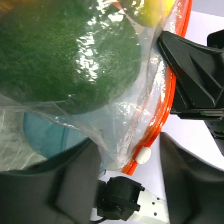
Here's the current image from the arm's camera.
[request] Are my fingertips within 200 mm of the green fruit @ (65, 56)? Answer in JSON.
[reply] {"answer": true}
[request] lateral delta fingertips to the small white slider @ (143, 156)
[millimetres] No need to be exact. Answer in JSON. Count right as positive.
[reply] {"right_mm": 10}
